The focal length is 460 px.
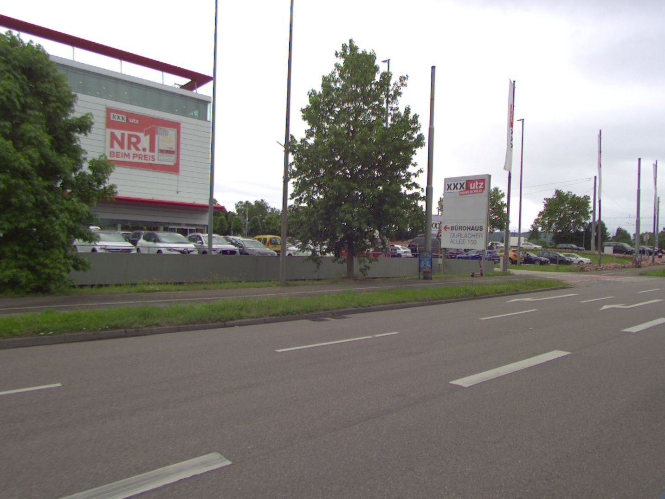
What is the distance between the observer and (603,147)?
127 ft

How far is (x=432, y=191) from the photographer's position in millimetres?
21745

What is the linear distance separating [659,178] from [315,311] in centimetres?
5151

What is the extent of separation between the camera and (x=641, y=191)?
142ft

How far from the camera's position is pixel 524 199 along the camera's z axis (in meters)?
43.7

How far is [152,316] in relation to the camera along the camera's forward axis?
909cm

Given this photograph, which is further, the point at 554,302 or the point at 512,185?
the point at 512,185

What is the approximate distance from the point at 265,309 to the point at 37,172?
22.4 feet

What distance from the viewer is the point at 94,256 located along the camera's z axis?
18615 mm

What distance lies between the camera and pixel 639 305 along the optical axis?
1372 cm

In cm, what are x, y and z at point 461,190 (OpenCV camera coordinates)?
(774, -340, 2795)

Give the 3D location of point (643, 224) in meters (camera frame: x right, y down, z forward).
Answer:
(28.67, -2.19, 43.30)

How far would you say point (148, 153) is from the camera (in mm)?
71459

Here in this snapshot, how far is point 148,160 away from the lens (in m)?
71.5

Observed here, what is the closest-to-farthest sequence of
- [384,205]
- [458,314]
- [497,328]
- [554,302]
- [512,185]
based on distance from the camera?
[497,328] < [458,314] < [554,302] < [384,205] < [512,185]

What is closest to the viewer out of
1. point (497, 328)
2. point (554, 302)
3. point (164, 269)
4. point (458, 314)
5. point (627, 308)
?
point (497, 328)

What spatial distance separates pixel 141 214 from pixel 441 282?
62.2 m

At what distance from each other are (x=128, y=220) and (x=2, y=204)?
6253cm

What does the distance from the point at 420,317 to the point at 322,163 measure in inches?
348

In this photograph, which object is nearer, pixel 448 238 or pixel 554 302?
pixel 554 302

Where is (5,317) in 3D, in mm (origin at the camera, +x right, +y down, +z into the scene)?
(-5834, 1171, 8051)

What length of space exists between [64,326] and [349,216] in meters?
11.4

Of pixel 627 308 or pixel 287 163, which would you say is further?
pixel 287 163
